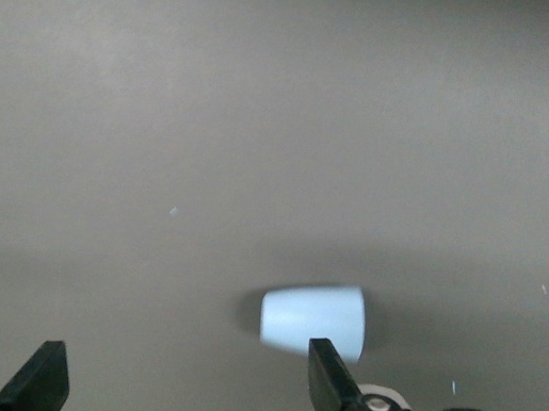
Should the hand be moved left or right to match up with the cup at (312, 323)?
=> Right.
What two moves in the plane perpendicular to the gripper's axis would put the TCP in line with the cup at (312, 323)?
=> 117 millimeters right, 88 millimeters down.
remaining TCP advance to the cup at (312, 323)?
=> Approximately 284 millimeters.
